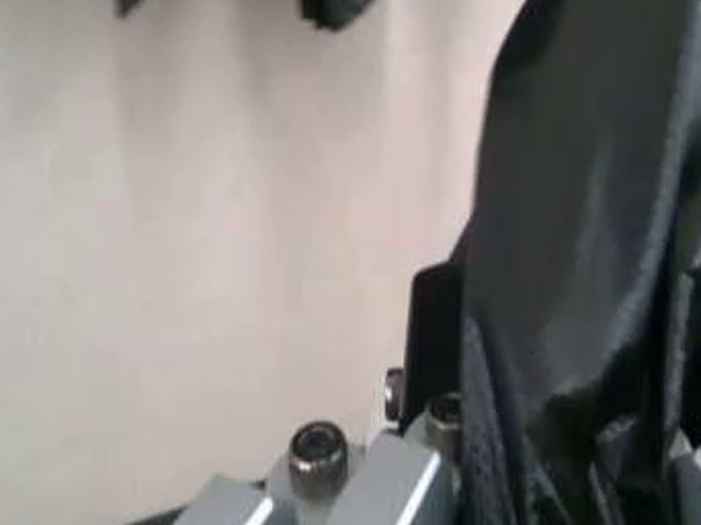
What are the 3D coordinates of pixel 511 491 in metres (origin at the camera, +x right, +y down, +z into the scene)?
(0.022, 0.023, 0.086)

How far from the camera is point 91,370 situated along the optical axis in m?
0.464

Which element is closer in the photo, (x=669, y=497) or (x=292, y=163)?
(x=669, y=497)

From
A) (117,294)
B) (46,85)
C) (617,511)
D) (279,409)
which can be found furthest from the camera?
(279,409)

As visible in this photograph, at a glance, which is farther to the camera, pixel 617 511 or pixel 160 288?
pixel 160 288

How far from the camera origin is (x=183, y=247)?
450 mm

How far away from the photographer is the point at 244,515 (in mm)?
81

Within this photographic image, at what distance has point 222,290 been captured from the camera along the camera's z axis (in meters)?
0.477

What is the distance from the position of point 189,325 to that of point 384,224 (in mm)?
149

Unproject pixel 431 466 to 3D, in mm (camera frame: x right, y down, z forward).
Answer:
(10, 19, 84)

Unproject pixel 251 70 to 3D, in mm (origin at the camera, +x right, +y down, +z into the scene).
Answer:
(-58, -87, 414)

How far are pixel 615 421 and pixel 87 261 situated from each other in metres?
0.395

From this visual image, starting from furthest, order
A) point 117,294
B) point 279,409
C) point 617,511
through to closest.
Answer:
1. point 279,409
2. point 117,294
3. point 617,511

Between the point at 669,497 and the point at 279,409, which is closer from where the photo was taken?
the point at 669,497

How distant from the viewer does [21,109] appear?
0.376 meters

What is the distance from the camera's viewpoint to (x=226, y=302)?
0.484 metres

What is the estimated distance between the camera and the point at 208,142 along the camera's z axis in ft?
1.393

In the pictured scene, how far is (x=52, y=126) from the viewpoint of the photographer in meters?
0.386

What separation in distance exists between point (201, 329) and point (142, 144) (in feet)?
0.380

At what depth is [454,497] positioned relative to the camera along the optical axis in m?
0.091

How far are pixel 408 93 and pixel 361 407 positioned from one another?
225 mm

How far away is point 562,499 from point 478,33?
1.353ft

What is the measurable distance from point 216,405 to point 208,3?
0.763 feet
